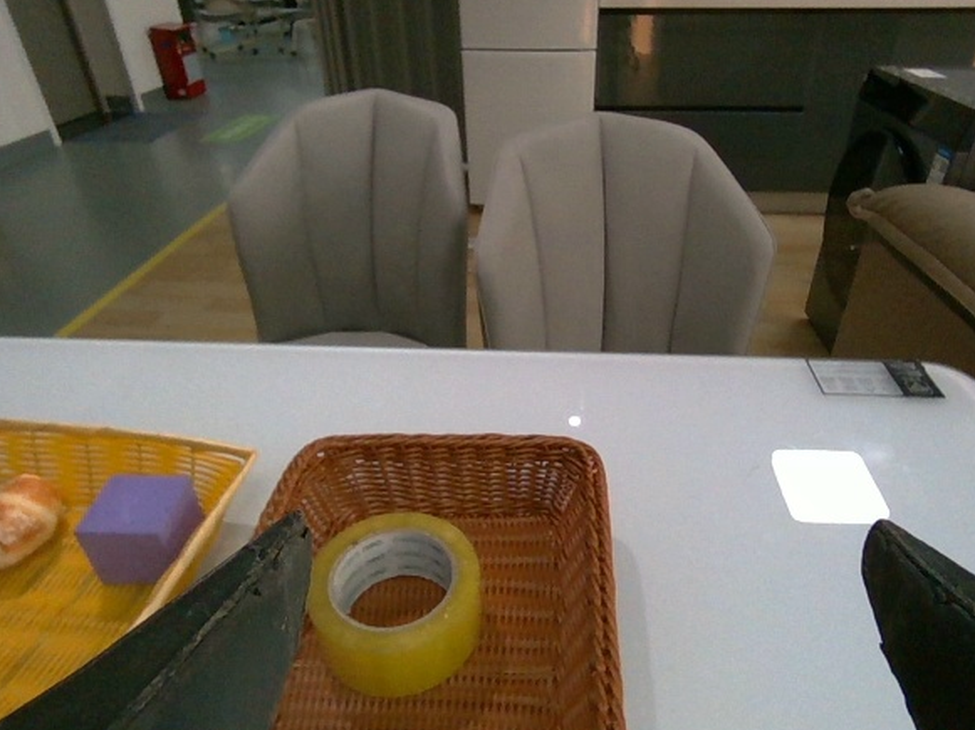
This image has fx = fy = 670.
Input: Alignment to the basket at 529,710, two components please: lateral and vertical. I need it in inches. Format: JSON Positive means left and down.
Output: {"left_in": 0.4, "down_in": 12.5}
Input: Check whether the tape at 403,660 sits less than 9 inches away from the jaw tips. Format: JSON
Output: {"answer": false}
Input: How far past the fingertips, in the pointing direction, is the basket at 529,710 (inches)? Format: JSON
Output: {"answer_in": 7.3}
